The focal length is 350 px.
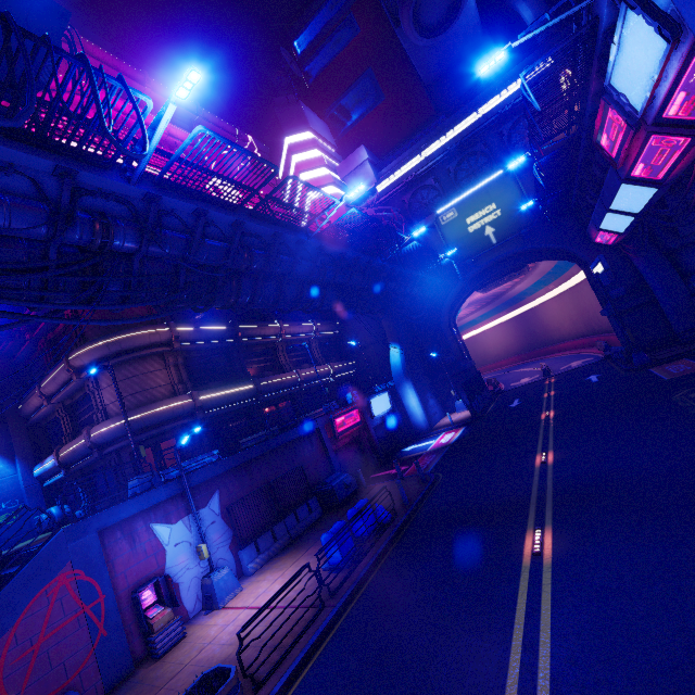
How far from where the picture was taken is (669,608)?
5836mm

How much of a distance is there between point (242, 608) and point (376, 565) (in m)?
4.68

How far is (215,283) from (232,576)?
10852mm

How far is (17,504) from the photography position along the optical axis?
23609 millimetres

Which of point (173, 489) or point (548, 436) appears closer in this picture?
point (173, 489)

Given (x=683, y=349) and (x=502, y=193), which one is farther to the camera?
(x=502, y=193)

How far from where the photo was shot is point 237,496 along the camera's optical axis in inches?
608

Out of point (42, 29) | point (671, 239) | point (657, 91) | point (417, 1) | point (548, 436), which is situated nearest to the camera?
point (657, 91)

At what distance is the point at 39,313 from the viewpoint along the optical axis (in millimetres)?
22156

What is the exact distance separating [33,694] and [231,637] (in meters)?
4.75

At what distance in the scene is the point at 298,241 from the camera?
1492 centimetres

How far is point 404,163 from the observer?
36.1 meters

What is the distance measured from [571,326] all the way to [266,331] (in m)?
40.1

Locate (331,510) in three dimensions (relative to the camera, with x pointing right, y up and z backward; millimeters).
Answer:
(-823, -8546, -18172)

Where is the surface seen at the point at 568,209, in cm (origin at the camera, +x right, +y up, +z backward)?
(1785, 1118, -2806)

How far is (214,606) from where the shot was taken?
12.1 m

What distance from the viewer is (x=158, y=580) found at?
11.5 m

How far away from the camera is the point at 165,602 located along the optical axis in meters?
11.4

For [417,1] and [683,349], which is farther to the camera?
[417,1]

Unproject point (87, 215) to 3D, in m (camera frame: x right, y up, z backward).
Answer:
(-6.58, 3.34, -8.79)

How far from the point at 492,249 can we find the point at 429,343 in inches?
415

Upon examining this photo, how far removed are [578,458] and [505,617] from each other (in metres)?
8.18

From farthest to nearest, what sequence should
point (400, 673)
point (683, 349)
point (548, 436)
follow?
point (683, 349), point (548, 436), point (400, 673)
